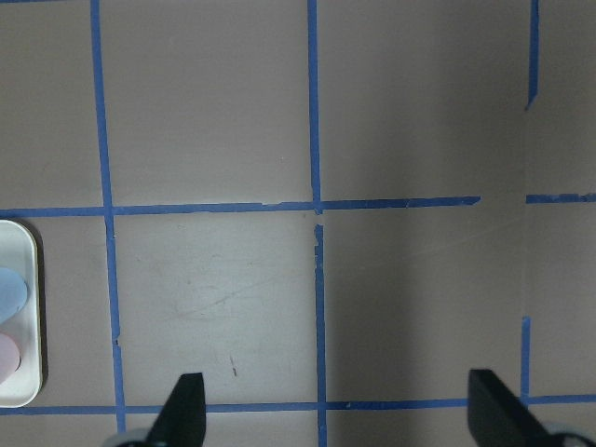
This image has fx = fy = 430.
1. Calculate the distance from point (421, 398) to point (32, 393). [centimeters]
Approximately 46.0 cm.
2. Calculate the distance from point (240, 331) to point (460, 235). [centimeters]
Approximately 27.8 cm.
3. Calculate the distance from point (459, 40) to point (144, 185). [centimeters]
Approximately 38.7 cm.
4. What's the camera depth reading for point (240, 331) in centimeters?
Approximately 50.7 cm.
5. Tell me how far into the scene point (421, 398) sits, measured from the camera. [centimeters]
Approximately 51.3 cm.
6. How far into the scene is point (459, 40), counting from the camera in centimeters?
Approximately 47.6 cm.
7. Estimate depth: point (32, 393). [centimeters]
Approximately 50.7 cm.
